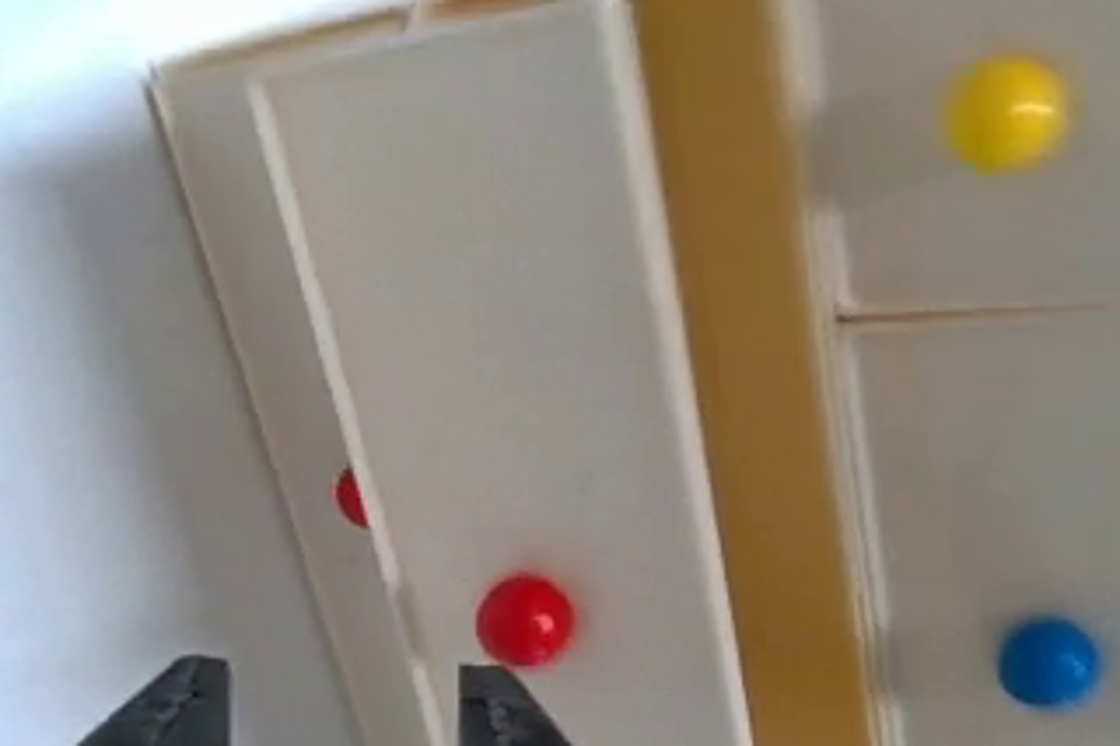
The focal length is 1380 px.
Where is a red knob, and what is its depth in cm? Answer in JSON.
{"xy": [530, 621], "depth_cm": 26.7}
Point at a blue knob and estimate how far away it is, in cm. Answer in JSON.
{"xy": [1051, 663], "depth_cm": 27.4}
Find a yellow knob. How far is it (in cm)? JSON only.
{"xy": [1013, 103], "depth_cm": 22.9}
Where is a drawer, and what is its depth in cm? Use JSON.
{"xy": [1058, 464], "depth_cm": 26.3}
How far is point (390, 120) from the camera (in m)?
0.238
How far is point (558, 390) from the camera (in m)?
0.246
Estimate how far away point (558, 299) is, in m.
0.236
